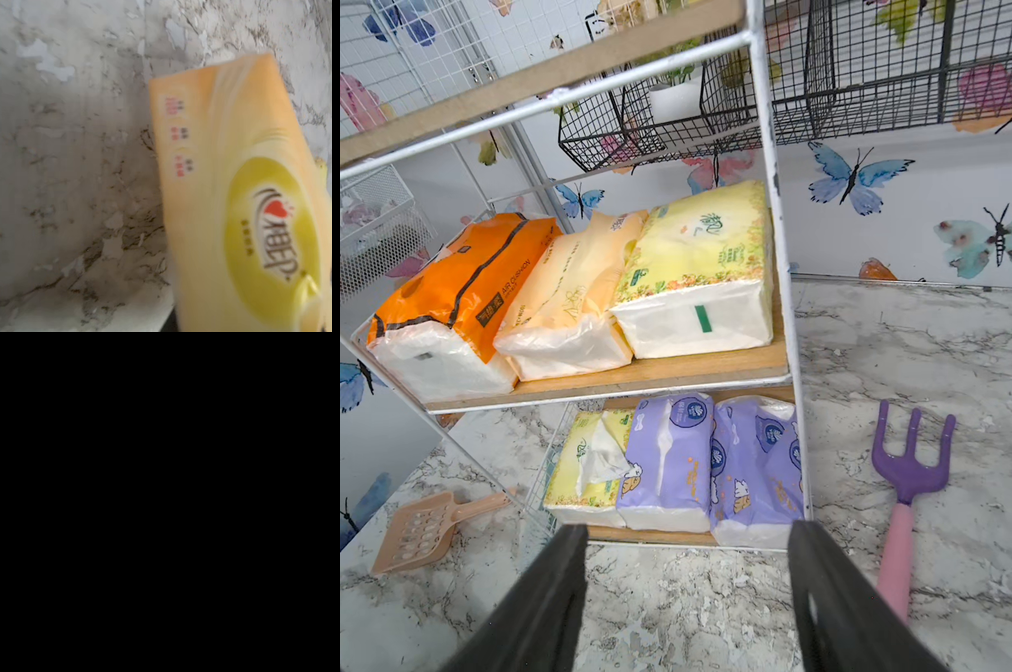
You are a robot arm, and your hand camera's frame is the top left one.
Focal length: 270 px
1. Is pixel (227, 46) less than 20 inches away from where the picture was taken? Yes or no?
Yes.
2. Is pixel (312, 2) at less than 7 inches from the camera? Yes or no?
No.
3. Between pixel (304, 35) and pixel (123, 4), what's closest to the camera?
Pixel (123, 4).
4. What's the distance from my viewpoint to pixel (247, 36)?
7.9 inches.
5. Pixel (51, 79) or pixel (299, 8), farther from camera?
Pixel (299, 8).
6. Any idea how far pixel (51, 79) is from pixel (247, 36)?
5.8 inches.
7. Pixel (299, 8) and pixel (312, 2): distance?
2.0 inches.
